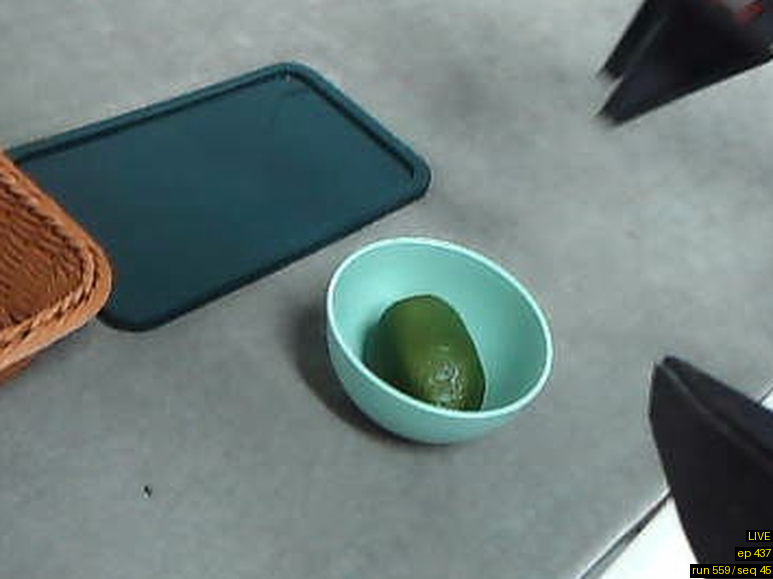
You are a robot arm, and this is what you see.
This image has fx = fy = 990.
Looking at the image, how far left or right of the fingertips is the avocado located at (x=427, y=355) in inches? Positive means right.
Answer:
2.8
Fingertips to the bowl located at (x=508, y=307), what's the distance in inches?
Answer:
17.6
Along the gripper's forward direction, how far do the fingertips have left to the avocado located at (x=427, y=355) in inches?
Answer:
13.2
